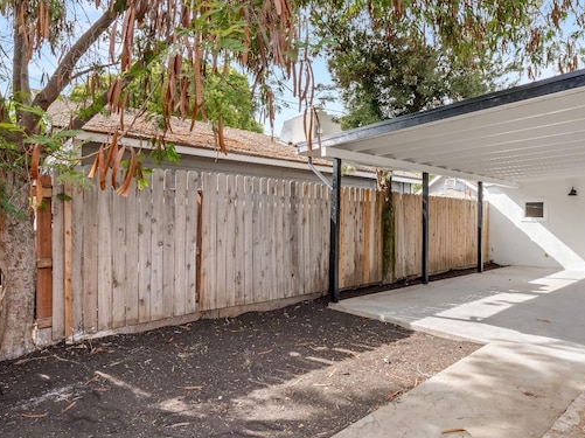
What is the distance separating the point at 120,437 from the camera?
2.32m

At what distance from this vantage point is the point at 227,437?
2336mm

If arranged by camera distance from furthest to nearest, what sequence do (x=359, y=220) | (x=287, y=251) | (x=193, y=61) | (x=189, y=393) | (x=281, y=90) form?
(x=359, y=220)
(x=287, y=251)
(x=281, y=90)
(x=189, y=393)
(x=193, y=61)

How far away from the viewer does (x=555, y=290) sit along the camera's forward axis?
7096 millimetres

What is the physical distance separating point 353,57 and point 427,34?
1328 mm

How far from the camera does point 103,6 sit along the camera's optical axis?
11.0ft

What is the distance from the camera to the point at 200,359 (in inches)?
140

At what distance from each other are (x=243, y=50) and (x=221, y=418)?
212 centimetres

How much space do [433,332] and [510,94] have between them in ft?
8.23

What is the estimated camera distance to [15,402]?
2693 mm

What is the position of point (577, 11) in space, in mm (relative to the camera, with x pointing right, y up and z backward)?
(3315, 2415, -4712)

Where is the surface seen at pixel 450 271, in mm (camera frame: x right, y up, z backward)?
(3578, -1194, -9205)

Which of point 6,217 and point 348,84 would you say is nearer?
point 6,217

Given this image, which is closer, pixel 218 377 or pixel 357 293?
pixel 218 377

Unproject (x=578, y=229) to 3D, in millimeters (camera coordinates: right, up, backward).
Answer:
(6929, -257, -9754)

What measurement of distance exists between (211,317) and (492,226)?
9171mm

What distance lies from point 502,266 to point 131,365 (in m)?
9.99

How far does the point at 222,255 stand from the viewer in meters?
4.83

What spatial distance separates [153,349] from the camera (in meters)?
3.72

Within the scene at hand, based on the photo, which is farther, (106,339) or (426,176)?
(426,176)

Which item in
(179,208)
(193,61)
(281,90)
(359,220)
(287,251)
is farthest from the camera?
(359,220)

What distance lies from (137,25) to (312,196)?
12.8 ft

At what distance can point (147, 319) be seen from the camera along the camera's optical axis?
422cm
